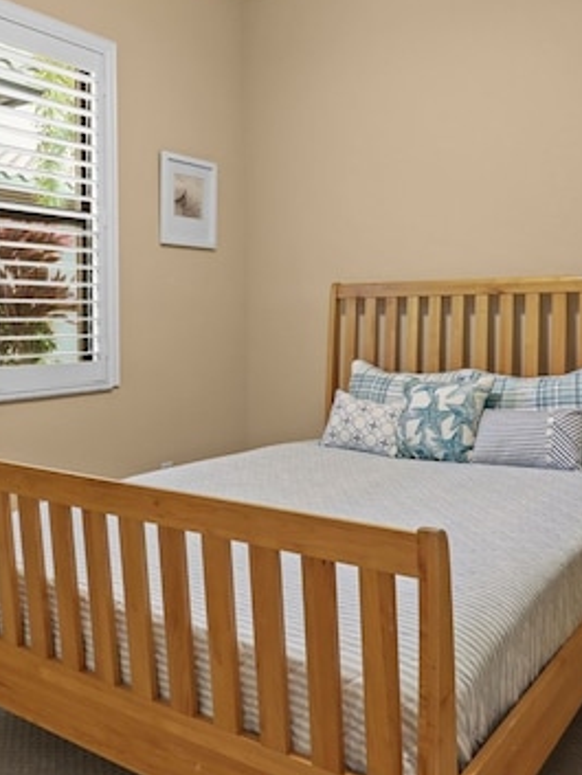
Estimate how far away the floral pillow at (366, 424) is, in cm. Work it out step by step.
Opposite edges: (325, 426), (400, 439)
Physical span: about 30.2 cm
Apparent span = sqrt((400 - 325)^2 + (439 - 426)^2) = 76 px
Focal length: about 770 px
Depth = focal length * physical span / apparent span = 770 * 30.2 / 76 = 306.0 cm
